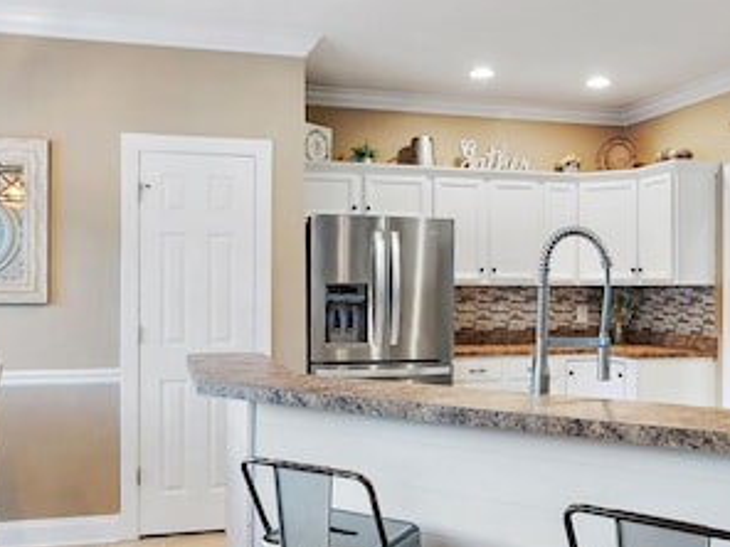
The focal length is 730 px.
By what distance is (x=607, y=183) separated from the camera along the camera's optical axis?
521 cm

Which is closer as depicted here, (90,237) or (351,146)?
(90,237)

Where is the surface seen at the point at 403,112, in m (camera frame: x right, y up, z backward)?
(0.27, 1.14, -5.25)

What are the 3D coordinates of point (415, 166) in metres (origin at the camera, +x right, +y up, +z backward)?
(0.34, 0.70, -4.91)

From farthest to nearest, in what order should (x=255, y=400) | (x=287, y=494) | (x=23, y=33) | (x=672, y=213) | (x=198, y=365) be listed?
(x=672, y=213) → (x=23, y=33) → (x=198, y=365) → (x=255, y=400) → (x=287, y=494)

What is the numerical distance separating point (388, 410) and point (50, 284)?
2581 millimetres

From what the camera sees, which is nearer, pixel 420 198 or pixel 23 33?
pixel 23 33

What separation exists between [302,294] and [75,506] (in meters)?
1.60

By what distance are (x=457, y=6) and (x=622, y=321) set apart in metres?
2.98

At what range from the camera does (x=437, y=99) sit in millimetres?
5266

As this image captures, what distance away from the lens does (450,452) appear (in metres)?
1.74

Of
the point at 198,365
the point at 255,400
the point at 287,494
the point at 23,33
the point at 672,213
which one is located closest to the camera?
the point at 287,494

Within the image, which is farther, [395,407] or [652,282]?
[652,282]

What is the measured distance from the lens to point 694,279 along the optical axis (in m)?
4.81

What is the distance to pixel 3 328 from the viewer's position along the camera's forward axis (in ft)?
11.9

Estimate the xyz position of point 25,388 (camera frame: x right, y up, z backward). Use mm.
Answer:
(-1695, -578, -3649)

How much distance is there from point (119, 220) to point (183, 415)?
106cm

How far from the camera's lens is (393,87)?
5039mm

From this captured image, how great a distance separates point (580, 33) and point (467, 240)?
1.57 metres

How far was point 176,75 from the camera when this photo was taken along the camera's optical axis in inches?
153

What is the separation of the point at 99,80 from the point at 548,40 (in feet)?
7.84

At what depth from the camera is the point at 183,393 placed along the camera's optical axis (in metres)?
3.85

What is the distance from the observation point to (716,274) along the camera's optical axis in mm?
4811
